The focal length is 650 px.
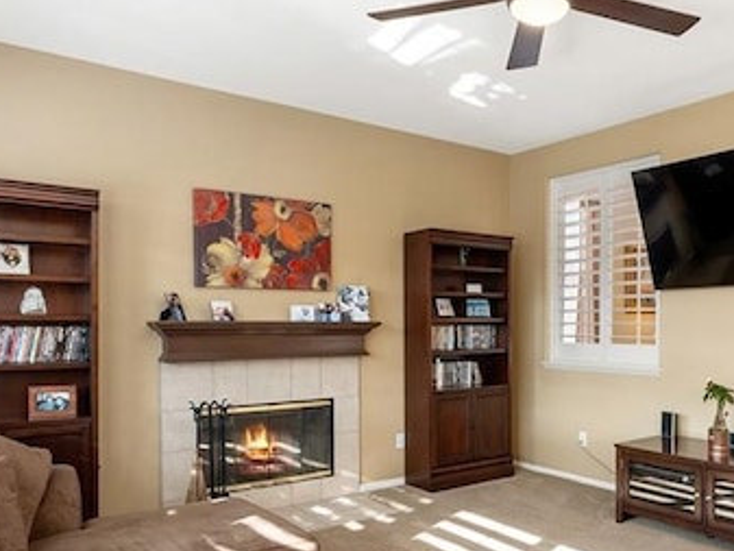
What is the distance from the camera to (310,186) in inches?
196

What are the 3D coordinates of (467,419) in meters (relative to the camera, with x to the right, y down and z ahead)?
(0.81, 1.15, 5.09)

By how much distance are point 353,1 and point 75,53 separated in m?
1.84

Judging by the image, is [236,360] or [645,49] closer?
[645,49]

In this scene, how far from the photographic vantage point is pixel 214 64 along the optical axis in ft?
14.0

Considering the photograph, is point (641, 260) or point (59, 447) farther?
point (641, 260)

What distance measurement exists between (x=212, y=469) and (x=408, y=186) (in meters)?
2.58

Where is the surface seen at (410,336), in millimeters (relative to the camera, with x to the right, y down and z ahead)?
(372, 493, 5208)

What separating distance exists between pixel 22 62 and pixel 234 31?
1.28 m

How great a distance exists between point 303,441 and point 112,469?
1214mm

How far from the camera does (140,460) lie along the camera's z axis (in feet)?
14.0

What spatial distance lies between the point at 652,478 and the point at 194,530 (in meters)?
2.68

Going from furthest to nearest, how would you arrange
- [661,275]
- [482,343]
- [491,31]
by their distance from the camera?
[482,343], [661,275], [491,31]

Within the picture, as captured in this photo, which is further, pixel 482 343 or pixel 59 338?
pixel 482 343

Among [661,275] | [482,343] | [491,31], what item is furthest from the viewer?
[482,343]

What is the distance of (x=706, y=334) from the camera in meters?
4.07

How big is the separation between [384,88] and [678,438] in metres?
3.08

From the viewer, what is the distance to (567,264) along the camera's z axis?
5295 mm

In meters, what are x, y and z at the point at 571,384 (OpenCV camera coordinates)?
(1.69, 0.90, 5.12)

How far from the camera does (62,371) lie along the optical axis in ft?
13.5

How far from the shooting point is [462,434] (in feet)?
16.6

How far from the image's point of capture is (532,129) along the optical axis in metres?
5.18

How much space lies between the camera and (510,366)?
212 inches
